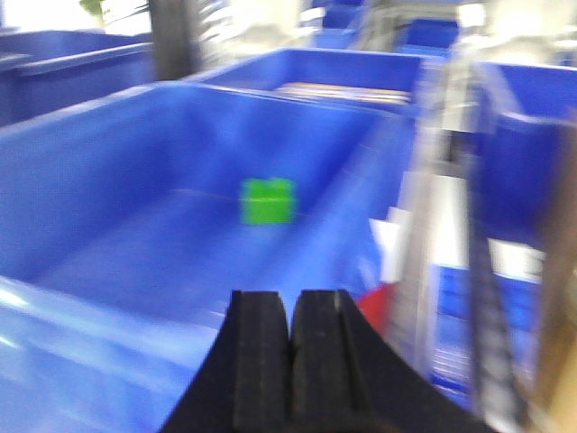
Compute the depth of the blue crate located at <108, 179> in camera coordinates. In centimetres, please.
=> 51.3
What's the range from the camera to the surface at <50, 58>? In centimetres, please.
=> 102.9
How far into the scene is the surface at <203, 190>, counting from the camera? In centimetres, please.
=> 63.3
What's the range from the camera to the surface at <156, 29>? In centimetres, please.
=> 81.1
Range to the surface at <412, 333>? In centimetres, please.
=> 43.7
